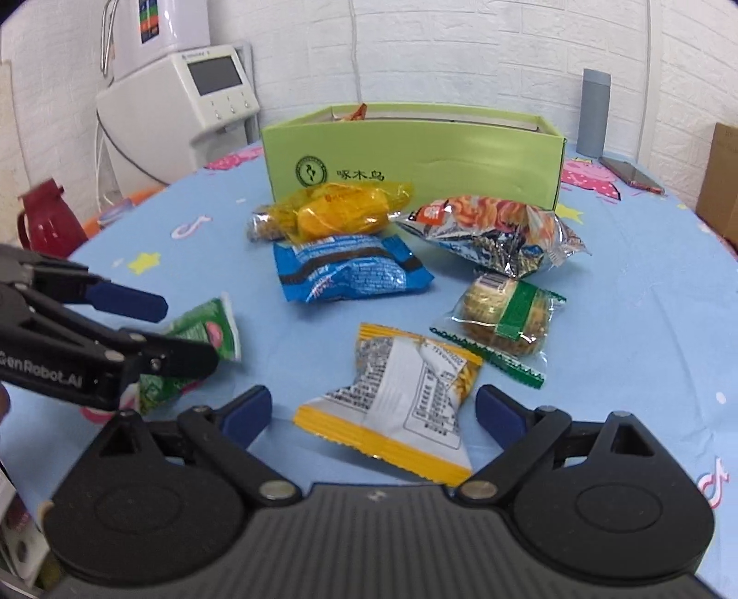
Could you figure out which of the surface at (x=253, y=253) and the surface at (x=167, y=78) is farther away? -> surface at (x=167, y=78)
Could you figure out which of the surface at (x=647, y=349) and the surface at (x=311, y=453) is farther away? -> surface at (x=647, y=349)
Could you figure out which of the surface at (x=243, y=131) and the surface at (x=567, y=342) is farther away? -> surface at (x=243, y=131)
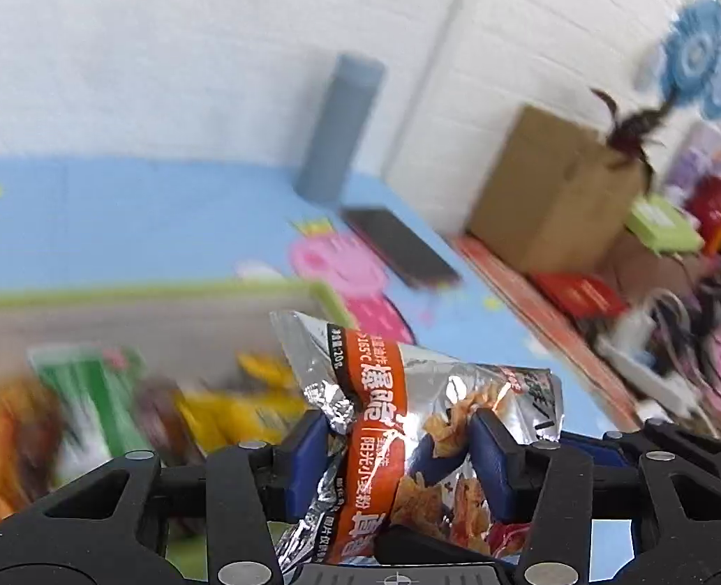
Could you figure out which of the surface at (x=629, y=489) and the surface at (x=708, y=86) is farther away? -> surface at (x=708, y=86)
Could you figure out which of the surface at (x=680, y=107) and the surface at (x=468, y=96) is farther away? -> surface at (x=680, y=107)
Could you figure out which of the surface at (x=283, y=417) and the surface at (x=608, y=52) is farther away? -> surface at (x=608, y=52)
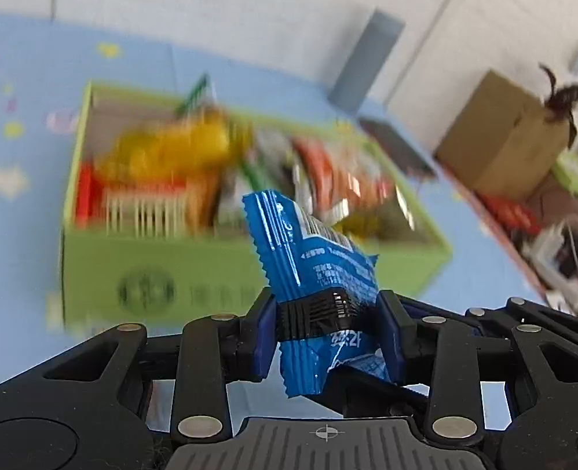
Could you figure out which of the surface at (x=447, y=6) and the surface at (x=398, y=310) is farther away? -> surface at (x=447, y=6)
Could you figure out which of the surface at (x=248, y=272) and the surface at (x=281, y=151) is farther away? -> surface at (x=281, y=151)
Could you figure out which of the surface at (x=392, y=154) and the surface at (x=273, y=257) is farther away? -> surface at (x=392, y=154)
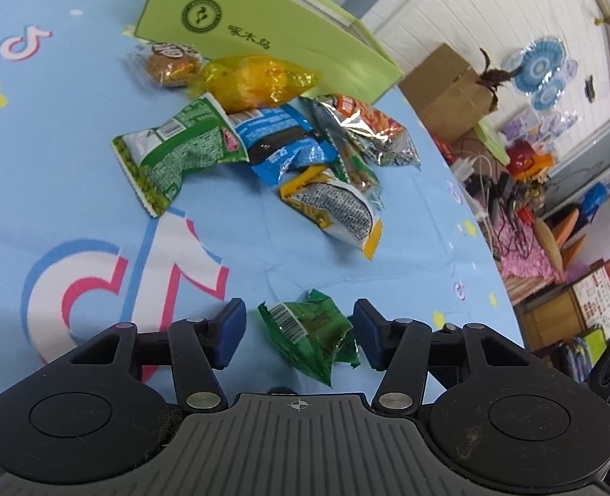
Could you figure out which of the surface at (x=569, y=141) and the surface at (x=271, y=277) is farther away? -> surface at (x=569, y=141)
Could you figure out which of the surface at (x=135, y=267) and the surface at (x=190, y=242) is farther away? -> surface at (x=190, y=242)
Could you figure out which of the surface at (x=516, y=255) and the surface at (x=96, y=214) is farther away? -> surface at (x=516, y=255)
